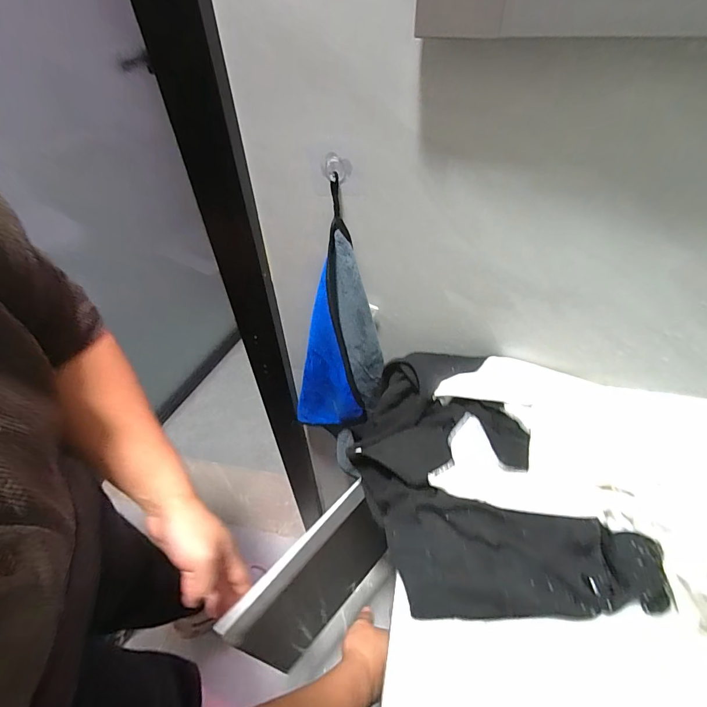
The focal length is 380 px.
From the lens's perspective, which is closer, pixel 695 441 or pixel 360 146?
pixel 360 146

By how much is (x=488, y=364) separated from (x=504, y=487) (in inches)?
5.04

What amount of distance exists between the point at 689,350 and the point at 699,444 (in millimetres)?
112

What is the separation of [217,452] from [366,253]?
3.660 feet

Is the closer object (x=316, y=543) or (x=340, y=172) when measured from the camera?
(x=340, y=172)

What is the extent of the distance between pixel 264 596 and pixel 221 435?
3.372 feet

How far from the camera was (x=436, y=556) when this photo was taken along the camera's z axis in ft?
1.044

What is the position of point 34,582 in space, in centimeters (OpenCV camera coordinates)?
(-17.2, 12.4, 20.7)

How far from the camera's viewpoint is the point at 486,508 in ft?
1.142

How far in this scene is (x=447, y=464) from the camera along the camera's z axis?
1.179 ft

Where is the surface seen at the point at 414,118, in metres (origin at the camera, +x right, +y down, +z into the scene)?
(0.046, -0.177, 0.289)

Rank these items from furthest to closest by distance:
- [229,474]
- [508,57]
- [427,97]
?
[229,474]
[427,97]
[508,57]

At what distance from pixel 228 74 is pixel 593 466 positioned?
487 mm

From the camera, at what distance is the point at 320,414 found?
1.795 feet

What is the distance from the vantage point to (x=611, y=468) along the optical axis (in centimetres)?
39.9

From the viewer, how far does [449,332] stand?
442mm

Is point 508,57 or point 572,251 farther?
point 572,251

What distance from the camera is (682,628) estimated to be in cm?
32.8

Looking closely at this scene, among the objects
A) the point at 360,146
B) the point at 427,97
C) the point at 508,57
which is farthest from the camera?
the point at 360,146

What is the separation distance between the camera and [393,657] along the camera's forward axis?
0.971 ft

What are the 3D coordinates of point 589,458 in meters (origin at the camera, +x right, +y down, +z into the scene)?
(0.244, 0.109, 0.397)

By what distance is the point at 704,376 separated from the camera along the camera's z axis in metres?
0.415

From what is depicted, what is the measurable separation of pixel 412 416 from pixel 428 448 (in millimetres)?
39
